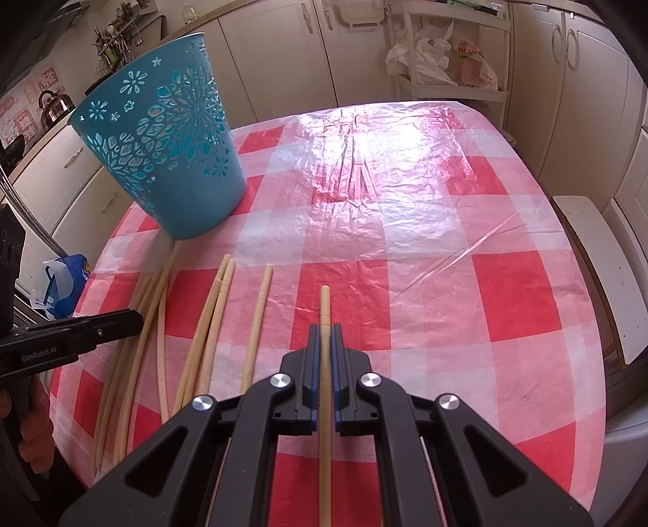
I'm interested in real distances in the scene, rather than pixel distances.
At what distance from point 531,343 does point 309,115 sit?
351 mm

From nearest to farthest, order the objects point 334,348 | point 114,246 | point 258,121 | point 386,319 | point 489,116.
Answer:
point 334,348
point 386,319
point 114,246
point 489,116
point 258,121

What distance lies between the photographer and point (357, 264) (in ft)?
0.501

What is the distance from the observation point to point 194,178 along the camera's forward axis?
16.2 centimetres

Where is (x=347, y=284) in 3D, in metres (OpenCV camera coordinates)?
(0.012, 0.008, 0.147)

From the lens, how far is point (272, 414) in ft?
0.221

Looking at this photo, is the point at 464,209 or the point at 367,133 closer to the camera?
the point at 464,209

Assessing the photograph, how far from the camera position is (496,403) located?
0.089 meters

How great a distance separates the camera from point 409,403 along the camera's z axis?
0.216ft

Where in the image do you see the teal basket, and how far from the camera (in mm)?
[162,134], 120 mm

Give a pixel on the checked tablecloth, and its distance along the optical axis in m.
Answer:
[405,243], 0.153 m

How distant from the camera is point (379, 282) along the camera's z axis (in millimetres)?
143

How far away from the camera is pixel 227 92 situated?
2.678ft

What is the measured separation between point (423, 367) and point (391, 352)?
0.061 ft

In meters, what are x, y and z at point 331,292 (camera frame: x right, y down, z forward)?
(0.003, 0.013, 0.146)

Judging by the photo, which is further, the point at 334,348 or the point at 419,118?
the point at 419,118

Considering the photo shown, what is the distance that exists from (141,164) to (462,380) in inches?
9.25

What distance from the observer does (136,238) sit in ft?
0.747

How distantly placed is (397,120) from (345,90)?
777mm
